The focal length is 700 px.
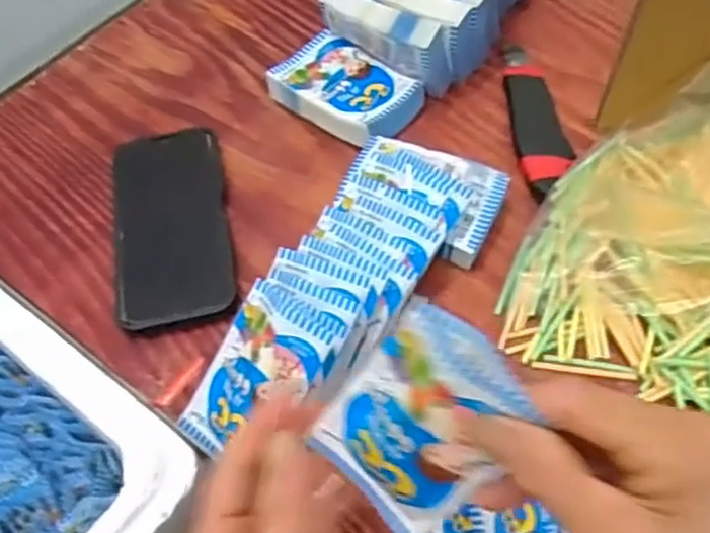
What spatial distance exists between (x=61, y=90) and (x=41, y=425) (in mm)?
276

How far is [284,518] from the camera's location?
0.919 feet

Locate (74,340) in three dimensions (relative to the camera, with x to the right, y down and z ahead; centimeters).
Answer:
(-18.2, 4.8, 45.1)

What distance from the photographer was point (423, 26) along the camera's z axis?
0.507m

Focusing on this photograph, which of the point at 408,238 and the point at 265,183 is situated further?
the point at 265,183

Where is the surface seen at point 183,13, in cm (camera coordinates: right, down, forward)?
(-15.7, -23.1, 63.7)

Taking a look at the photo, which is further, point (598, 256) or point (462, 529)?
point (598, 256)

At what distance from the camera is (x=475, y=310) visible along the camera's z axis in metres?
0.450

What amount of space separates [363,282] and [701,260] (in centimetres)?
20.5

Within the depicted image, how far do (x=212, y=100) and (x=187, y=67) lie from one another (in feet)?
0.159

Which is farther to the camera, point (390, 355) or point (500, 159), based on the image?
point (500, 159)

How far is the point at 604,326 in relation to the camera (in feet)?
1.420

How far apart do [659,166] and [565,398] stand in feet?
0.951

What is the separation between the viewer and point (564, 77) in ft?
1.798

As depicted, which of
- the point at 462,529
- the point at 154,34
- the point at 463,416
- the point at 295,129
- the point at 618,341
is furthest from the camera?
the point at 154,34

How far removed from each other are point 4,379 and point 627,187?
0.487 metres

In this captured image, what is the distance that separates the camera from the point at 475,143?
537 millimetres

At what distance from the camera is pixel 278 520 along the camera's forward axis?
27.9 cm

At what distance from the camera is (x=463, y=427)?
0.254 m

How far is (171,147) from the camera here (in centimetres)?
52.9

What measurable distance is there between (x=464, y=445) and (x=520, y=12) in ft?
1.510

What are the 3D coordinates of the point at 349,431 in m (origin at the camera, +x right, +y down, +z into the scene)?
(-0.002, 0.070, 0.297)

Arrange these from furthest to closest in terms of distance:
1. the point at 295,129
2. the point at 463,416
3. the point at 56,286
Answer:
the point at 295,129, the point at 56,286, the point at 463,416
